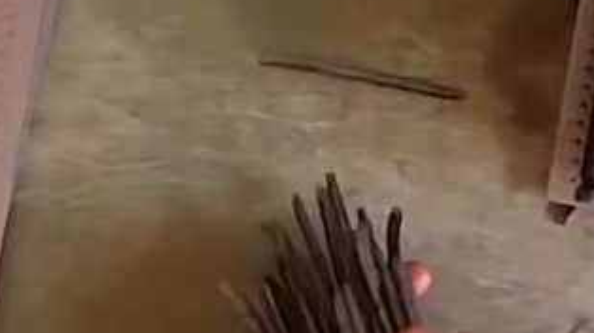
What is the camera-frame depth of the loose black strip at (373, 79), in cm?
50.3
